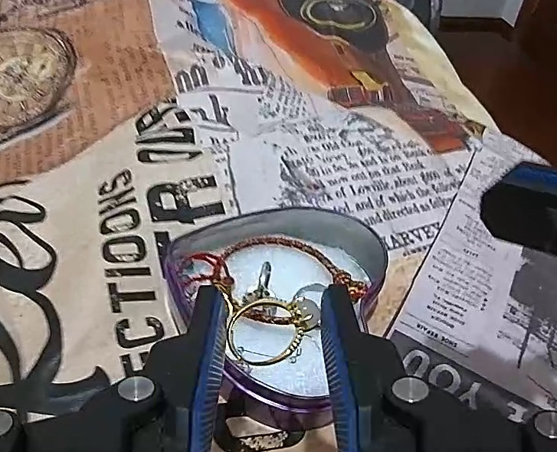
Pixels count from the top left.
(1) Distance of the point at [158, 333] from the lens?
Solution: 0.210 meters
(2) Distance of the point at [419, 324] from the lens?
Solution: 0.229 meters
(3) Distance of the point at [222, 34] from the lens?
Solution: 0.524 meters
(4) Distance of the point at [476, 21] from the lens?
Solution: 1.911 meters
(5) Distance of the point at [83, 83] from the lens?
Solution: 0.417 meters
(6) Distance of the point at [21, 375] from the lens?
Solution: 0.182 meters
